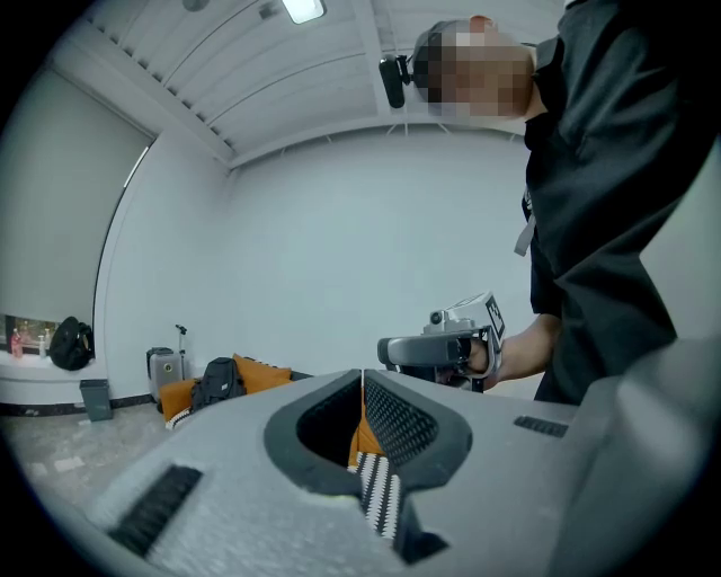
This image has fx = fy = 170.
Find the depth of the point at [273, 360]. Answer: 113.0cm.
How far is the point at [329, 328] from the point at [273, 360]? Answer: 51.9cm.
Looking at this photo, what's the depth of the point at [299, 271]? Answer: 121.2cm.
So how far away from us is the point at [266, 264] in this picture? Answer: 128.8cm.
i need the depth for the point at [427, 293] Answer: 101.1cm.
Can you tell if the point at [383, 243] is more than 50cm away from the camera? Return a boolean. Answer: True
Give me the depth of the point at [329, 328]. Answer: 109.9cm.
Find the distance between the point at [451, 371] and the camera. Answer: 19.3cm.
